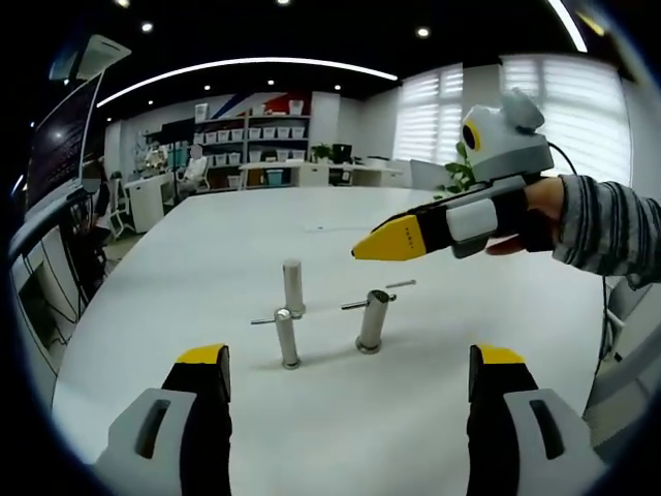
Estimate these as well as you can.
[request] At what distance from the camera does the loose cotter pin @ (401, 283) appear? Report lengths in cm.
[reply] 31.6 cm
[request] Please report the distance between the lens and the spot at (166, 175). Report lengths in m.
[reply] 2.478 m
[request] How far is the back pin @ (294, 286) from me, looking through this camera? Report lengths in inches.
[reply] 9.0 in
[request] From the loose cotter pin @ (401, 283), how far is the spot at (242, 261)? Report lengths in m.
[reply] 0.260 m
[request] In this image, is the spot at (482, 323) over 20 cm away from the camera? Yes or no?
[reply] yes
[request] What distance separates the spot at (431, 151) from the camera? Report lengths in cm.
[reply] 311.8 cm
